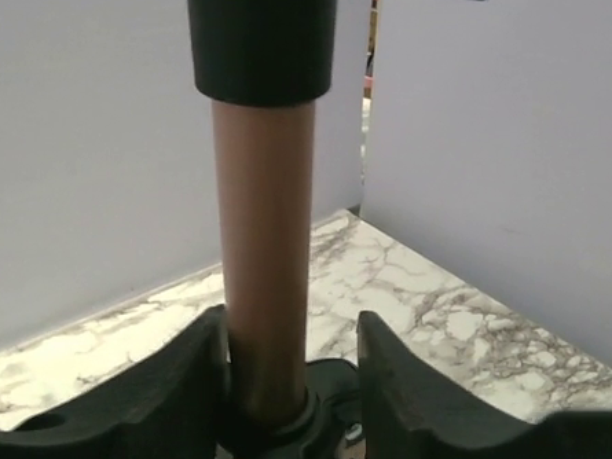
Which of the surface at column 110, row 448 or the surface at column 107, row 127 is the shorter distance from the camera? surface at column 110, row 448
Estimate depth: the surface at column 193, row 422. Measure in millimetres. 97
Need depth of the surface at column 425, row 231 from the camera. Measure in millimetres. 799
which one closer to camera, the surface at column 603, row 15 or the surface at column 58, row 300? surface at column 603, row 15
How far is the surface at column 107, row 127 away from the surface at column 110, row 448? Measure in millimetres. 558
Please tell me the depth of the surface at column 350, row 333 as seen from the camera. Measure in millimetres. 618
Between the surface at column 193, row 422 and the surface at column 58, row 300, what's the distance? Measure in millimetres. 577
